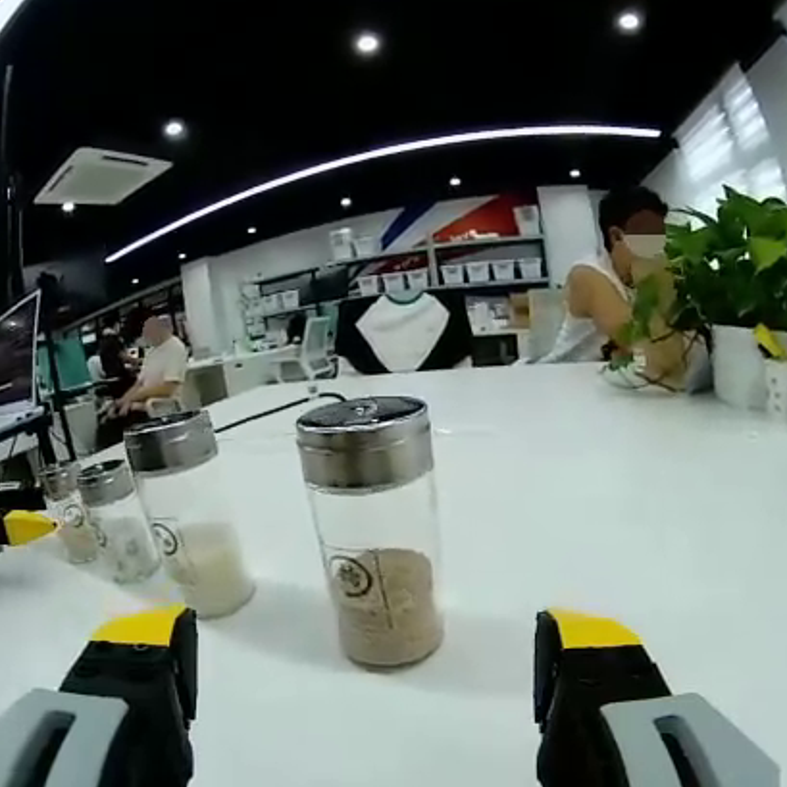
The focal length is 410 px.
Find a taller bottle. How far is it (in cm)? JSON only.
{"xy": [374, 530], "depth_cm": 15.2}
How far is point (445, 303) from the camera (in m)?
1.29
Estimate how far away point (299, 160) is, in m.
3.40
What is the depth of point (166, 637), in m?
0.09
